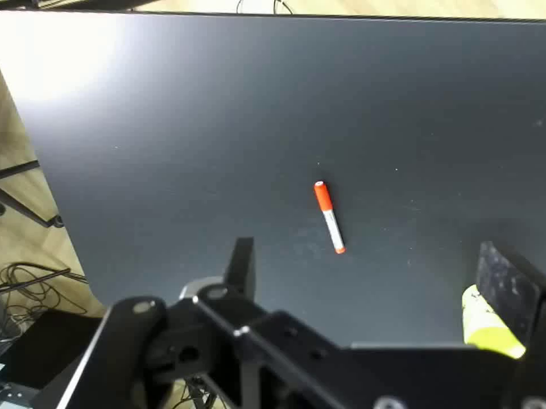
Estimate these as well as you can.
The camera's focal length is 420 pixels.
### Tell me which of the spot at <16, 208> and the marker located at <329, 217> sits nearer to the lens.
The marker located at <329, 217>.

### Compare the depth of the cup located at <485, 321> and the spot at <401, 286>. Which is farther?
The spot at <401, 286>.

### Tell me the distance from the camera to the spot at <483, 77>.
52 cm.

### Length of the straight line joining the spot at <212, 251> and the cup located at <485, 321>?
51 cm.

